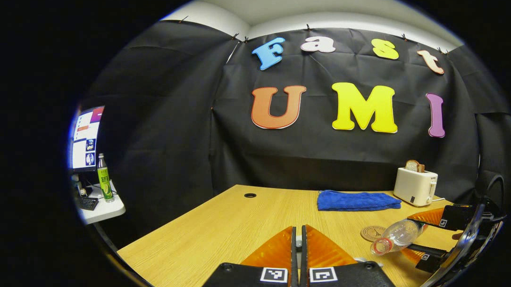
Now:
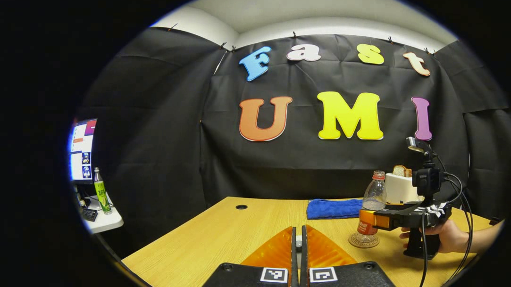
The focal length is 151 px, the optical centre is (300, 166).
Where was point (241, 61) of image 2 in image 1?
[254, 51]
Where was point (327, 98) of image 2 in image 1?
[341, 88]
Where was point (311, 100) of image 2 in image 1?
[326, 90]
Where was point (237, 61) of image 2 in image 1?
[249, 50]
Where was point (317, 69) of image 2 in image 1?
[332, 61]
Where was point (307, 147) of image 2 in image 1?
[320, 137]
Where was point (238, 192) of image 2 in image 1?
[247, 179]
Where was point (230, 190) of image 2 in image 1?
[238, 178]
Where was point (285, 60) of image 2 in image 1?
[299, 50]
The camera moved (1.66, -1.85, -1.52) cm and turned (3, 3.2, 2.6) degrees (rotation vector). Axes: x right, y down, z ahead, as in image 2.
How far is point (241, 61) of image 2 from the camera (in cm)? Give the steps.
Same point in image 1: (254, 51)
Lens distortion: too large to triangulate
Depth ≈ 76.1 cm
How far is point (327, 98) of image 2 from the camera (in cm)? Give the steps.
Same point in image 1: (341, 88)
Lens distortion: too large to triangulate
Depth ≈ 70.5 cm
